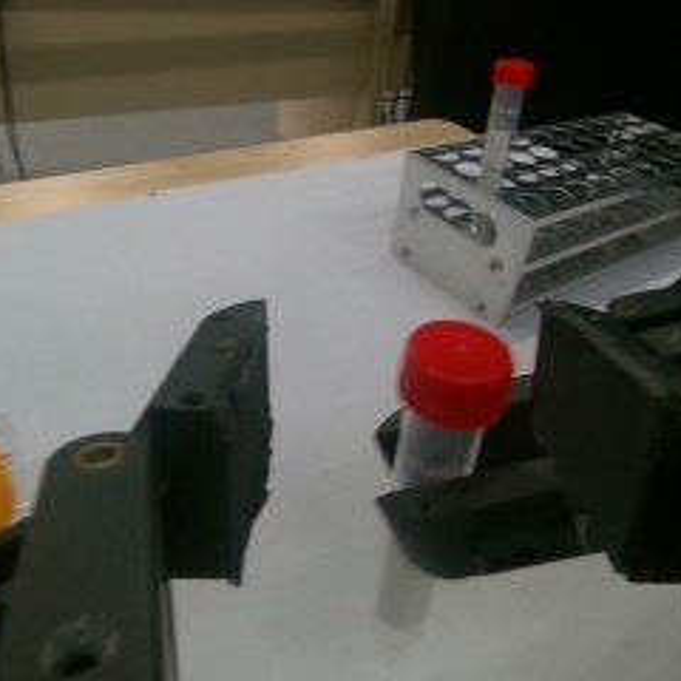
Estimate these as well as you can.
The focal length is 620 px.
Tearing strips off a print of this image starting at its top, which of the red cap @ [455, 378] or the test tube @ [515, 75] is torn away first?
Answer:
The test tube.
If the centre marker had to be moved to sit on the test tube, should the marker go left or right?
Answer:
Right.
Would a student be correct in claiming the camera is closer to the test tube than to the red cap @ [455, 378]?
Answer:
No.
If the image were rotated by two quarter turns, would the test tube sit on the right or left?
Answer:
Left.
